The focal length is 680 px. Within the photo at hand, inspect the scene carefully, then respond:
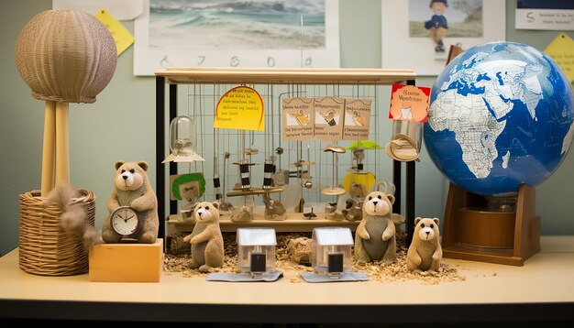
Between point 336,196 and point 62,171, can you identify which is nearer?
point 62,171

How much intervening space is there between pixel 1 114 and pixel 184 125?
709mm

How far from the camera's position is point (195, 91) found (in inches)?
84.0

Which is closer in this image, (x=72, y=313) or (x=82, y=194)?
(x=72, y=313)

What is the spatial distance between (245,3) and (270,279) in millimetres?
964

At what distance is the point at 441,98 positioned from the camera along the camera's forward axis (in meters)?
1.76

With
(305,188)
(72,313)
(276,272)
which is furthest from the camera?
(305,188)

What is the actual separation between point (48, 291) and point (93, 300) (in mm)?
139

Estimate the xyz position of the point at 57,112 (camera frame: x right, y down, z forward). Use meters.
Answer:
(-0.56, -0.13, 1.63)

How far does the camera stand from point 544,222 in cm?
222

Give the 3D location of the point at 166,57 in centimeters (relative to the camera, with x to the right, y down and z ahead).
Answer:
(-38, -33, 211)

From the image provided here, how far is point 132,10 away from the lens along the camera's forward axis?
82.9 inches

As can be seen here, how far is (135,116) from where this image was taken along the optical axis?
2.16 meters

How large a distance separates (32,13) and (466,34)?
4.50 feet

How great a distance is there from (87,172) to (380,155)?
0.94m

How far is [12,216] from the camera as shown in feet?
7.05

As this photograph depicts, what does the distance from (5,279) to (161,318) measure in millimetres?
441

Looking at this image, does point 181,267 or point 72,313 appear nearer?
point 72,313

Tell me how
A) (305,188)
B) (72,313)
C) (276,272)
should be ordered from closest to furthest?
(72,313)
(276,272)
(305,188)

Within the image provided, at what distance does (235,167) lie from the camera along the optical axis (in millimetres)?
2121

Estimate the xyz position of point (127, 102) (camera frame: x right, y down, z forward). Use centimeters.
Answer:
(-51, -20, 215)

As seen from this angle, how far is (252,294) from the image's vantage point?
1397mm

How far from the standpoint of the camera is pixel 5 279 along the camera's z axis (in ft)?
5.02
